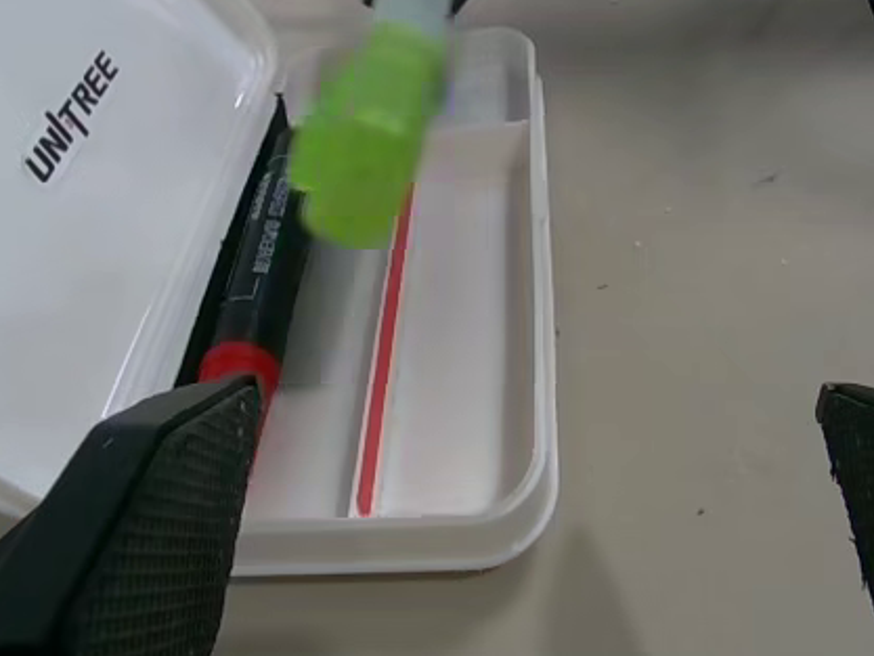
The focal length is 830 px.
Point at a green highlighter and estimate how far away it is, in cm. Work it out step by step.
Position in the image: (359, 139)
Edge pixels: (346, 64), (442, 96)
Apparent size = sqrt((442 - 346)^2 + (96 - 64)^2) = 101 px
True size ≈ 1.8 cm
Depth = focal length * true size / apparent size = 830 * 1.8 / 101 = 14.8 cm
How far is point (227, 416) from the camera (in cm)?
9.2
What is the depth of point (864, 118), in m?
0.260
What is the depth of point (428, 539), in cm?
16.4
